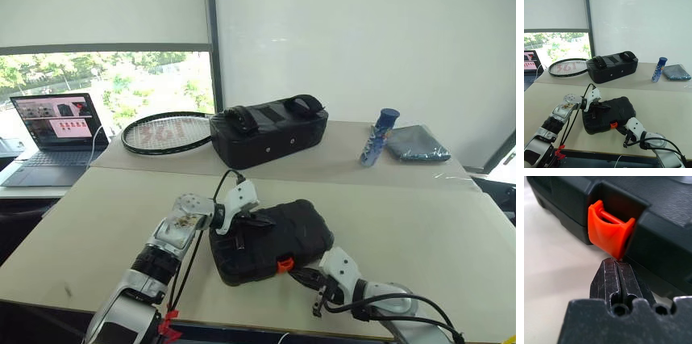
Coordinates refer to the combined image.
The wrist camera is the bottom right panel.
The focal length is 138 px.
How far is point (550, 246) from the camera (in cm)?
12.1
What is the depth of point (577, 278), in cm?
10.8
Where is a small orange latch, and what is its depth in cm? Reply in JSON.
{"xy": [609, 235], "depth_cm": 8.1}
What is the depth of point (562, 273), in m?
0.109
